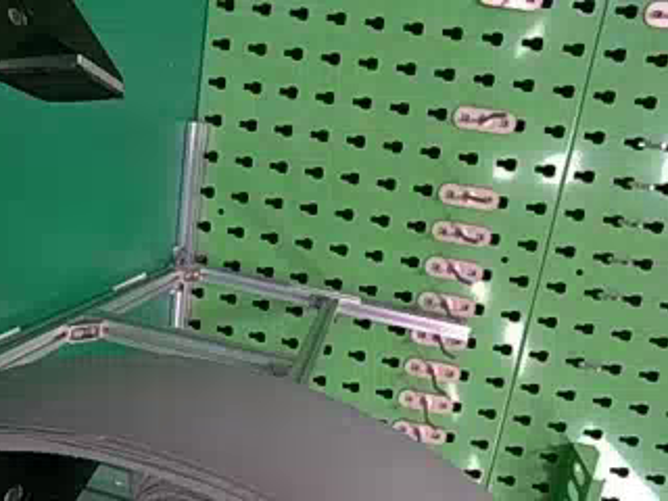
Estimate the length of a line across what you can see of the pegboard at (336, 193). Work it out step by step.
Real size ≈ 46.8 cm
Edge pixels: (209, 162), (544, 244)
Size in pixels = √((544 - 209)² + (244 - 162)²) = 345 px
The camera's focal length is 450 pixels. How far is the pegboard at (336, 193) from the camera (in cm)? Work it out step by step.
Distance from the camera = focal length · real size / size in pixels = 450 · 46.8 / 345 = 61.0 cm
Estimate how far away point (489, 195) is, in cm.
59.3
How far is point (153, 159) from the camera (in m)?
0.540
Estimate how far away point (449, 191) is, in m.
0.597
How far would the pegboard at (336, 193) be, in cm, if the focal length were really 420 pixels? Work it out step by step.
Distance from the camera = focal length · real size / size in pixels = 420 · 46.8 / 345 = 57.0 cm
